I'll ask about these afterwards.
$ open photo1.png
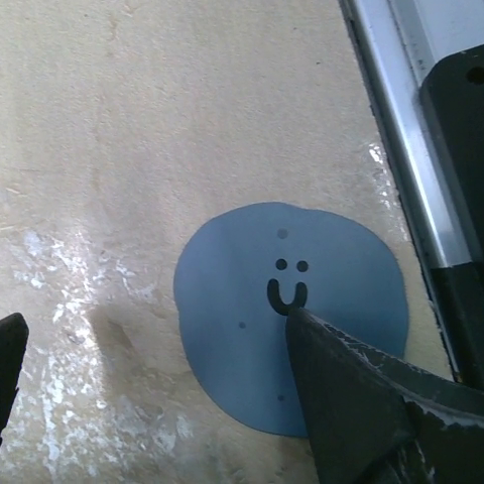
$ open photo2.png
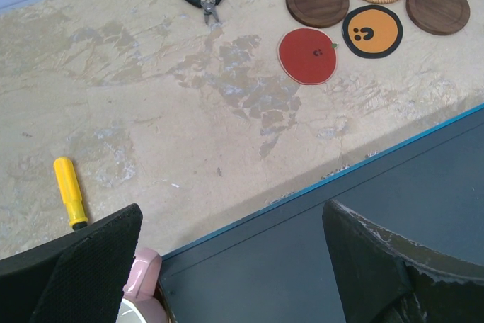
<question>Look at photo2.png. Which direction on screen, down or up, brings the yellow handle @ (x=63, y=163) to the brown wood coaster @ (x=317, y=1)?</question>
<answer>up</answer>
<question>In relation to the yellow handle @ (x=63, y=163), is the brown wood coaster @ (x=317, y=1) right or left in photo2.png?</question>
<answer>right</answer>
